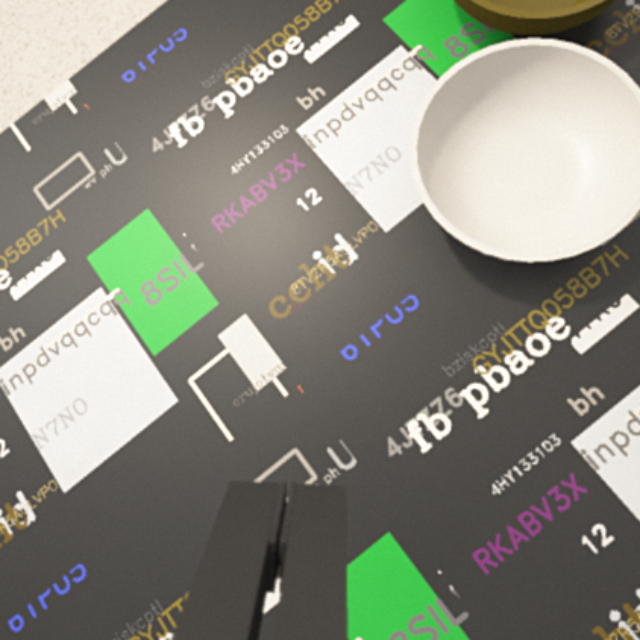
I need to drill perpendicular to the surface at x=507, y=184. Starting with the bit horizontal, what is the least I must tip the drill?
90°.

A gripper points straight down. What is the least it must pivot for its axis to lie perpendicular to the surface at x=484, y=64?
72°.

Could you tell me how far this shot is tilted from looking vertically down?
15°.

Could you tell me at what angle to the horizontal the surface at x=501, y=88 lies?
49°.

